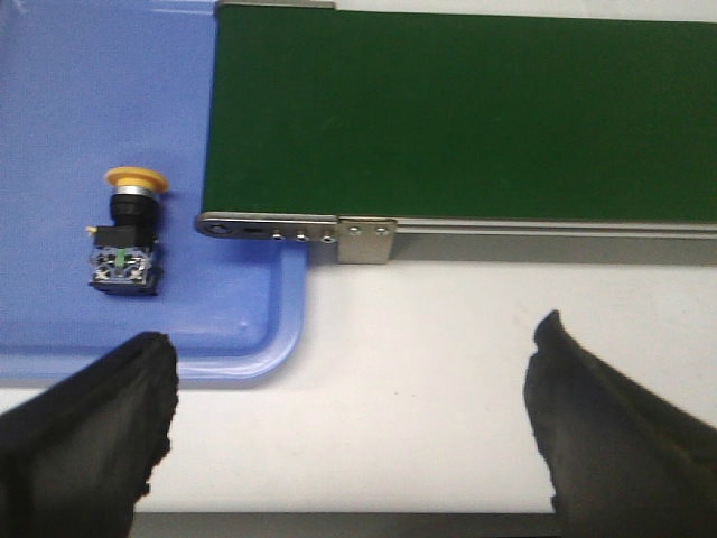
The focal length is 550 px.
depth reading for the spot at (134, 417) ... 9.1cm
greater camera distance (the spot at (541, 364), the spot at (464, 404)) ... the spot at (464, 404)
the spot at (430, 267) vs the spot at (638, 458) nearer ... the spot at (638, 458)
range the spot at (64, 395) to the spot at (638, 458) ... 8.1cm
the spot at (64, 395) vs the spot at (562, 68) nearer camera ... the spot at (64, 395)
